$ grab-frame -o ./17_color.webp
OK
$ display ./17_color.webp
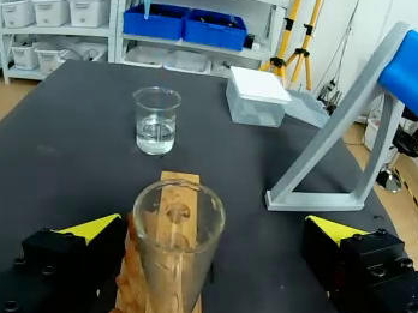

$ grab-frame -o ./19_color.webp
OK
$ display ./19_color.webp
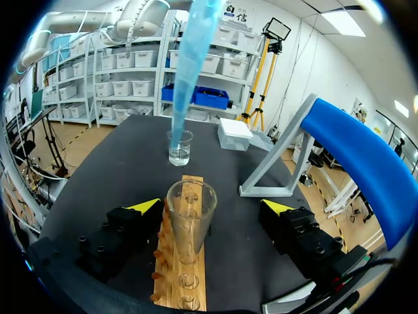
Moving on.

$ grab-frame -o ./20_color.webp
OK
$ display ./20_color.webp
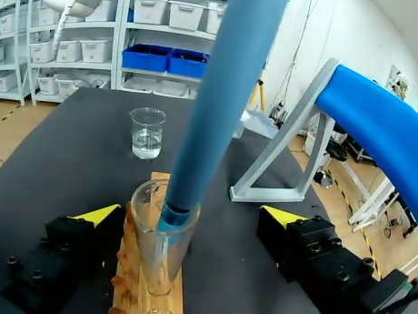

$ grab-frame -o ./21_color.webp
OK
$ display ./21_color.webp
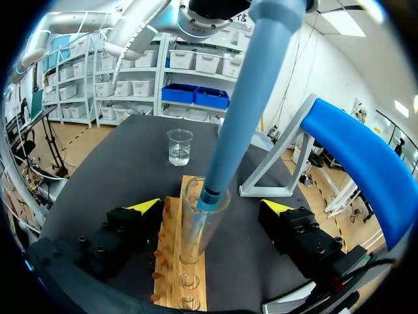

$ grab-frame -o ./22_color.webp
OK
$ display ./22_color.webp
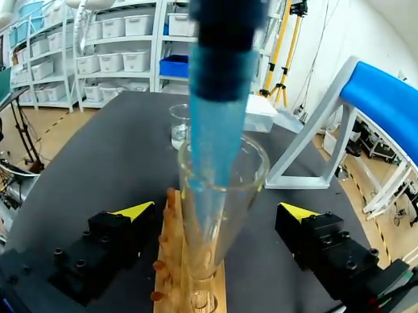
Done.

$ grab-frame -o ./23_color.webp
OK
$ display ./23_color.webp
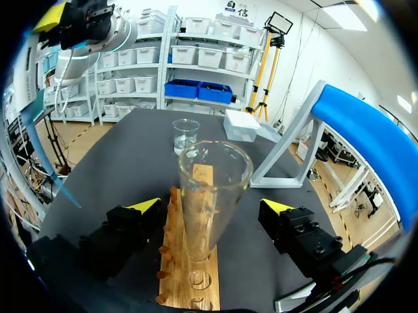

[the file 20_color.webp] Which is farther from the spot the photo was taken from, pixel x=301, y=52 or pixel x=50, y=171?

pixel x=301, y=52

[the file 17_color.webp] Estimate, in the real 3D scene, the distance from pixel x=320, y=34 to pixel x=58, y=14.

~2.29 m

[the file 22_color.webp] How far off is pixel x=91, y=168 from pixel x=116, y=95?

~1.80 m

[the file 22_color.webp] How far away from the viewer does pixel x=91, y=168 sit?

~0.28 m

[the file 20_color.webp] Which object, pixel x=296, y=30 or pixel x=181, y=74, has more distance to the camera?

pixel x=296, y=30

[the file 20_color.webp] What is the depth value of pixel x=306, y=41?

~1.94 m

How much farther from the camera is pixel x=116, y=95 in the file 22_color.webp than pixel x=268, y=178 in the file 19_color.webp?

1.29 m

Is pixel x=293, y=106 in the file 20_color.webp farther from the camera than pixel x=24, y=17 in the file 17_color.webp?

yes

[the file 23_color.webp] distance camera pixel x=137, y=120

~0.48 m

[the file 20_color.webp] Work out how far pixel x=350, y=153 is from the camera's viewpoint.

~2.58 m

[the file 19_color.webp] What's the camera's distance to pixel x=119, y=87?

~1.47 m

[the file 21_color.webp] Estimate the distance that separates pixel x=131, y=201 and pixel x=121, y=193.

~0.04 m

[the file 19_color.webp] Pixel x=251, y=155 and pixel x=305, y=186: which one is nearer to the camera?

pixel x=251, y=155

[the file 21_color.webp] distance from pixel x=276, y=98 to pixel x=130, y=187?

~2.52 m

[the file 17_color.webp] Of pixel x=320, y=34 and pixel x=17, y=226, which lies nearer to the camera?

pixel x=17, y=226

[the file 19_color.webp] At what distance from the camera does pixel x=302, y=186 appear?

~1.59 m

